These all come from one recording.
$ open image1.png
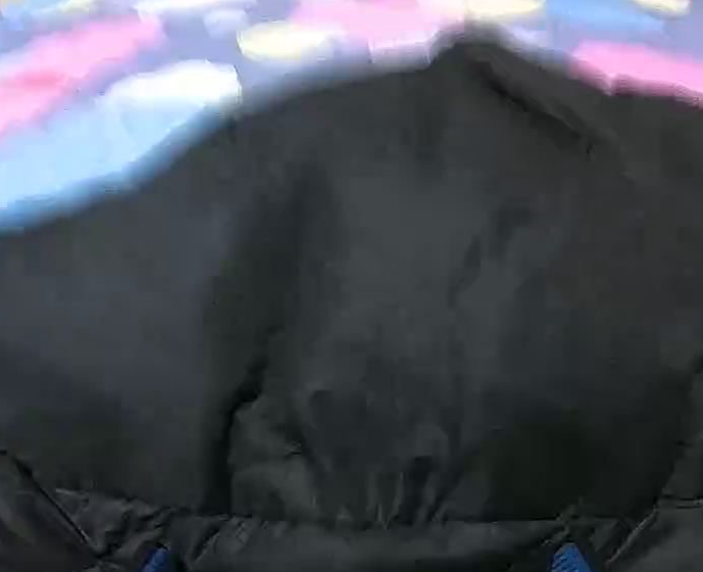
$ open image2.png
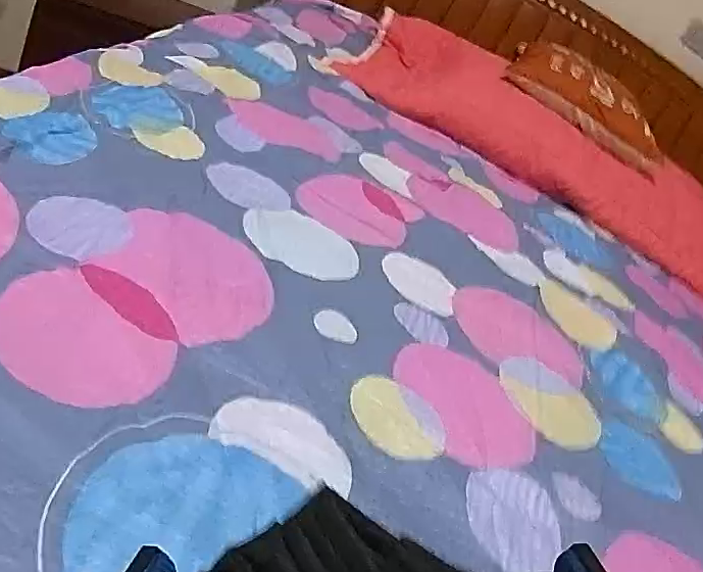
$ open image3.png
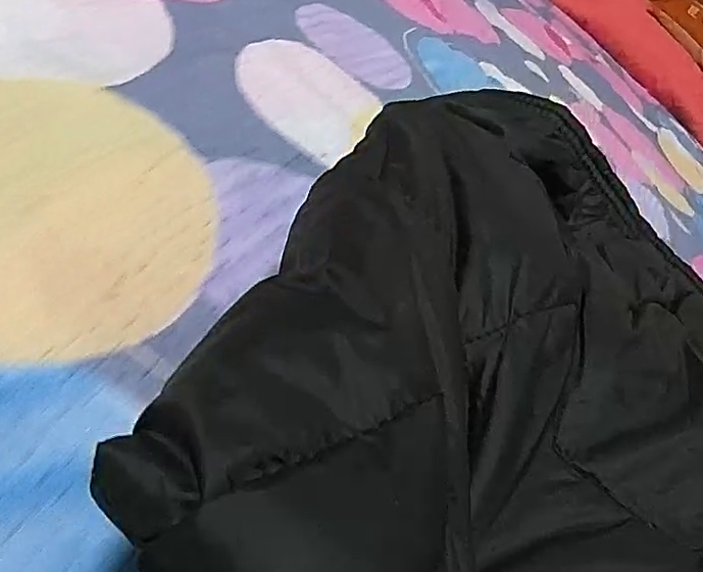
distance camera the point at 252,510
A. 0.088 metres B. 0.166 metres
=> A.
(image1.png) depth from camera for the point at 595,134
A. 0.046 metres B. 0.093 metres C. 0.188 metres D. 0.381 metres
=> C.
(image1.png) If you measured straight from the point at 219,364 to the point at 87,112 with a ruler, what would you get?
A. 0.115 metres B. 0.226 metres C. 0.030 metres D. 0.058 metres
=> B.
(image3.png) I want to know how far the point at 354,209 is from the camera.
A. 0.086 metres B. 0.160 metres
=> B.
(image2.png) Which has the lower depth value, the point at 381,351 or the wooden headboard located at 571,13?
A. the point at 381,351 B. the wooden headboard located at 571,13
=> A.
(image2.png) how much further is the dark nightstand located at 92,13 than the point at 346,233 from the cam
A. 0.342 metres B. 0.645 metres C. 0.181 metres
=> B.
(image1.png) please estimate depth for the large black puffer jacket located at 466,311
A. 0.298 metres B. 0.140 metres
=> B.
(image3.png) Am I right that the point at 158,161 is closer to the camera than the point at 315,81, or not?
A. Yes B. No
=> A.
